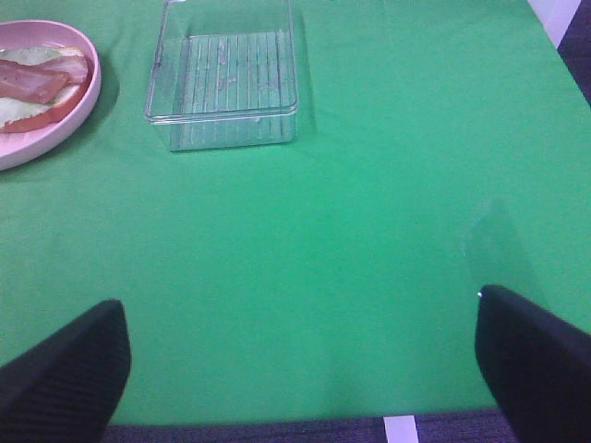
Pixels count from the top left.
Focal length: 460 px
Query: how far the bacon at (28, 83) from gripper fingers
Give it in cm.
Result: 44.6 cm
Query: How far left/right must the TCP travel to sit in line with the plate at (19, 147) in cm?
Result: 23.3 cm left
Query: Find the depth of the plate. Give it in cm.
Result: 40.4 cm
